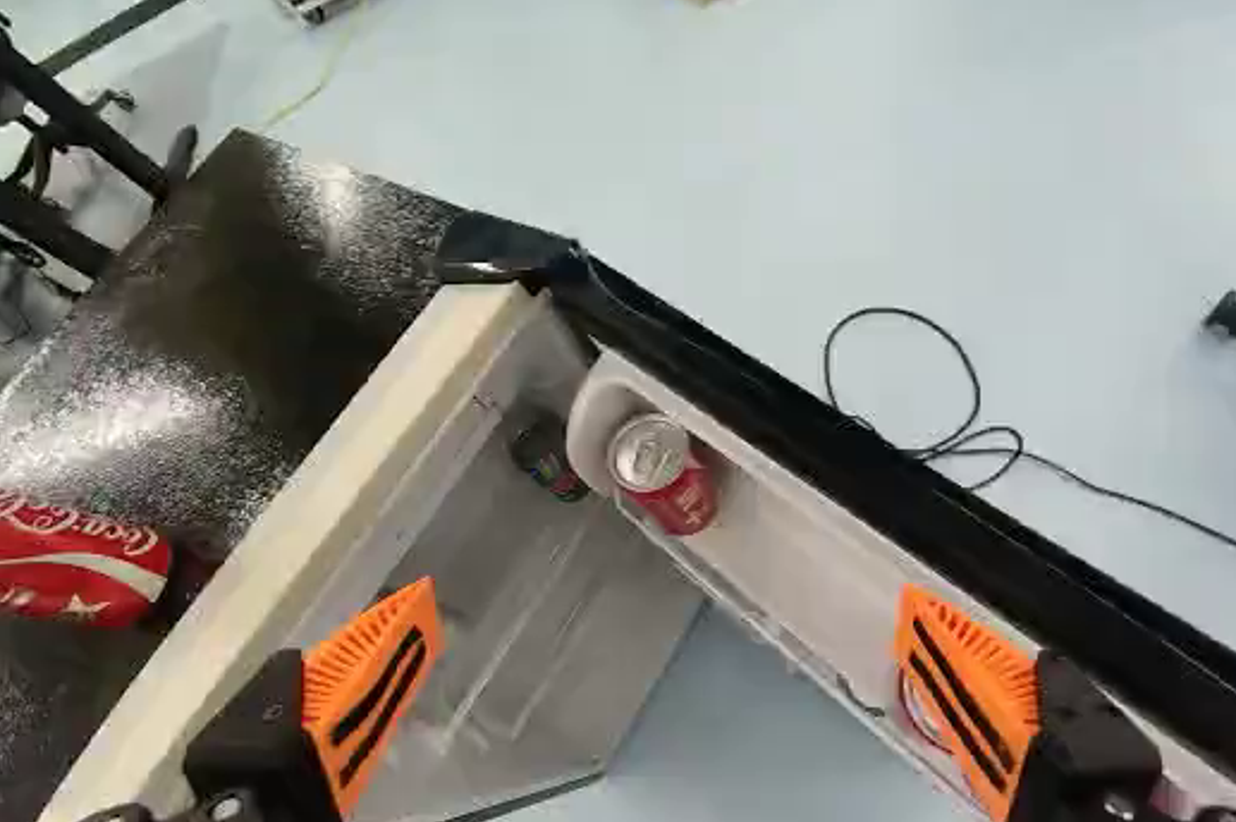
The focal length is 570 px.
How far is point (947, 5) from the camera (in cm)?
147.1
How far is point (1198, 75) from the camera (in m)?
1.217
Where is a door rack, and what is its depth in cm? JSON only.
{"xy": [775, 572], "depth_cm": 38.2}
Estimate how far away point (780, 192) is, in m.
1.371
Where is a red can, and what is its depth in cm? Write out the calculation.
Pixel: (37, 553)
Opposite edges: (18, 612), (33, 503)
Apparent span = sqrt((33 - 18)^2 + (612 - 503)^2) = 110 px
Real span: about 5.7 cm
Depth = focal length * real span / apparent span = 570 * 5.7 / 110 = 29.5 cm
